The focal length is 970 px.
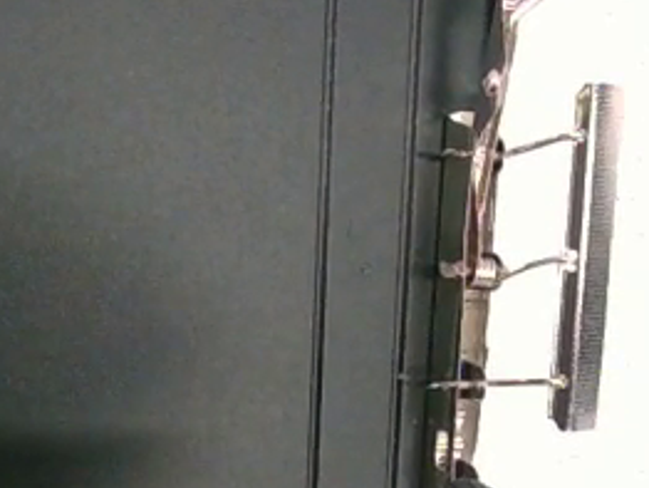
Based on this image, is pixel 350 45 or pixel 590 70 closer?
pixel 350 45

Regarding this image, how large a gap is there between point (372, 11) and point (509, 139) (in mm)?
40

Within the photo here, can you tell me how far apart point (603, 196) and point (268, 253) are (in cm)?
6.6

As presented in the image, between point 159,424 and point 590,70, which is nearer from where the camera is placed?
point 159,424

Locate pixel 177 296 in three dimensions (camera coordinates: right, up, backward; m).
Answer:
(-0.028, -0.010, -0.185)

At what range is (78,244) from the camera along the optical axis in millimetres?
176

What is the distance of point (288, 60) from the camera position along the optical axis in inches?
7.65

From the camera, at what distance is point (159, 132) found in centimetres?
18.3

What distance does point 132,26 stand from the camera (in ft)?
0.589

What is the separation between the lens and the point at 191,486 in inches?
7.39

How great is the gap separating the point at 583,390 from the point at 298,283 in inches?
2.42

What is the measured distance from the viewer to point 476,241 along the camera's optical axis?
0.674 ft

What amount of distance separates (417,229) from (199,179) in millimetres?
50

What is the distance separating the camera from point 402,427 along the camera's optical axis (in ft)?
0.689

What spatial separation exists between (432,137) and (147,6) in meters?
0.065

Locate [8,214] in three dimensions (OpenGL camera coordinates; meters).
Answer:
(-0.056, 0.005, -0.170)

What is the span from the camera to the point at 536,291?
0.709 ft

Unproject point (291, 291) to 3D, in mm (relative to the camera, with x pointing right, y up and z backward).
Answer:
(-7, -10, -196)

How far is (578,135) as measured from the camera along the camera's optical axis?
0.660 feet

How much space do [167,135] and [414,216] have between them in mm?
56

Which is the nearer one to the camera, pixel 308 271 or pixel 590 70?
pixel 308 271
